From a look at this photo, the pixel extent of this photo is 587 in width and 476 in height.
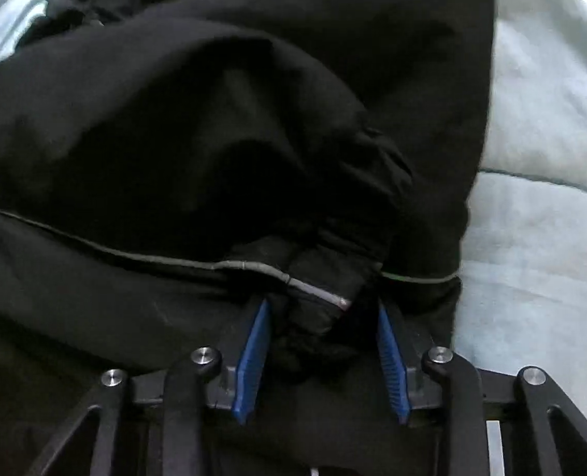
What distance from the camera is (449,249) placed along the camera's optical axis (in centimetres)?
10.8

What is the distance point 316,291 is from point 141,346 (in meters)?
0.068

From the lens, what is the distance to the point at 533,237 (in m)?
0.131

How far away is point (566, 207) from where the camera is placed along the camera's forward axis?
12.5 centimetres

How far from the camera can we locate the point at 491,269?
0.451 ft

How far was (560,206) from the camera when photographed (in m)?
0.126

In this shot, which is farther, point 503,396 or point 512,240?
point 512,240

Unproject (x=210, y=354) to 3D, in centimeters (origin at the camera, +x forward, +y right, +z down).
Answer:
(7.8, -2.2, 3.1)

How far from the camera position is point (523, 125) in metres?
0.132

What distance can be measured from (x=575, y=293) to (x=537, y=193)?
0.199ft

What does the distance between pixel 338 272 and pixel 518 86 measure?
0.148 m

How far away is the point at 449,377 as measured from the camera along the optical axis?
0.065 metres

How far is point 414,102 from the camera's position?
105 millimetres

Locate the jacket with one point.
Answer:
[176,103]

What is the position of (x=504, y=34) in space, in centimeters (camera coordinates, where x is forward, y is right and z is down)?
(12.8, 12.1, -11.9)

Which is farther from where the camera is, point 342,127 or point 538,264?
point 538,264

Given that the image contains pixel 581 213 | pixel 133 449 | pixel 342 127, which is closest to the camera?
pixel 133 449
